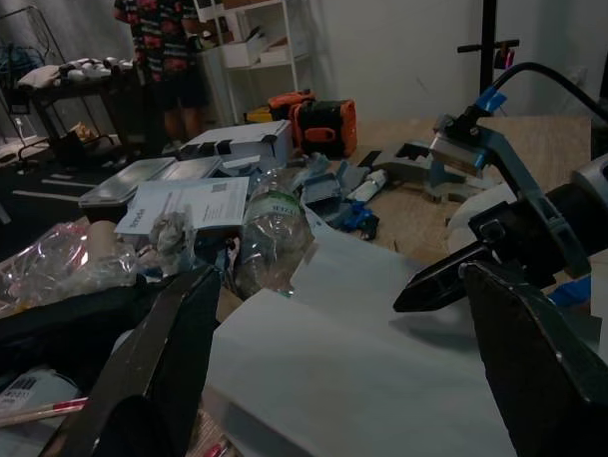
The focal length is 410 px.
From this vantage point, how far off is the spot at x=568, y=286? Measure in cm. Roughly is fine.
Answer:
31 cm
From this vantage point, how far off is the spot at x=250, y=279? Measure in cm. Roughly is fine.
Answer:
37 cm
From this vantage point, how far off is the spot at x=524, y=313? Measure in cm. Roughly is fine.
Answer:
8 cm
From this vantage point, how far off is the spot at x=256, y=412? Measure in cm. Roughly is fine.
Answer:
20 cm
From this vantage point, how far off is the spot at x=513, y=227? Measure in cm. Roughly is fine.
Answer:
25 cm
